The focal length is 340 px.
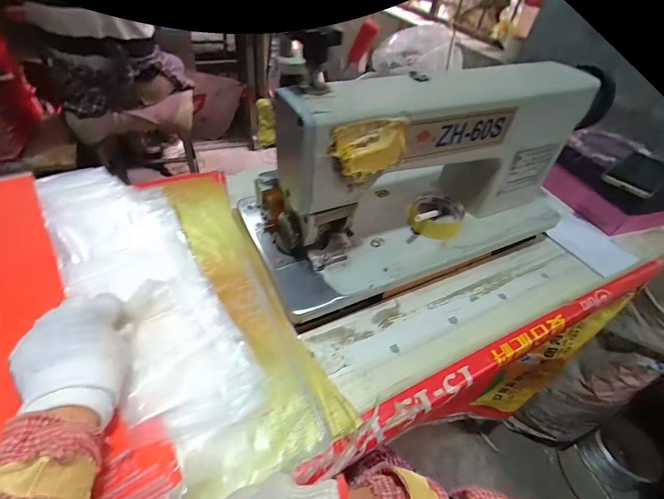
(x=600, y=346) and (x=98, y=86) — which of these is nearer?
(x=600, y=346)

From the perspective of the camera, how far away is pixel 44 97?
159.3 cm

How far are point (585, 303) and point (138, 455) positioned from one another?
59.3cm

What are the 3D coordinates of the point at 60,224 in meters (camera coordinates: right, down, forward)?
(-0.347, -0.032, 0.433)

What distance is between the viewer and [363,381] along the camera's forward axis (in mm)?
394

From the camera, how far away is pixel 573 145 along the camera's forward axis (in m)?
0.711

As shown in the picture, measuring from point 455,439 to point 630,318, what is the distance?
1.933 ft

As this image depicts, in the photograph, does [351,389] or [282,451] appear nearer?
[282,451]

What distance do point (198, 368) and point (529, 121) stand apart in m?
0.489

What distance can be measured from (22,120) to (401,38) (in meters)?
1.482

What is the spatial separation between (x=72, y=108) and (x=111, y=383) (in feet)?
4.393

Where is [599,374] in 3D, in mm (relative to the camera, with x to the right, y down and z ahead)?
(640, 299, 811)

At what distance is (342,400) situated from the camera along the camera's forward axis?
1.196 ft

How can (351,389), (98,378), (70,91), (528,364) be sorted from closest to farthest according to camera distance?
(98,378) → (351,389) → (528,364) → (70,91)

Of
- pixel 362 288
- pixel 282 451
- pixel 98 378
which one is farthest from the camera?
pixel 362 288

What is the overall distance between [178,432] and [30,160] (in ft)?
5.102

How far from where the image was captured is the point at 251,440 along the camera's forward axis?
12.43 inches

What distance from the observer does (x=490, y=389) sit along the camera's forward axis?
2.718 ft

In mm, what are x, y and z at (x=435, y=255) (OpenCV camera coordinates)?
(148, 9, 482)

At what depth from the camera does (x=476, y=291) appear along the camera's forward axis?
20.09 inches

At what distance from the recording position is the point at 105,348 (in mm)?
279

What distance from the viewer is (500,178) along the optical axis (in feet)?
1.661

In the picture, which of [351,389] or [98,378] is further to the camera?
[351,389]
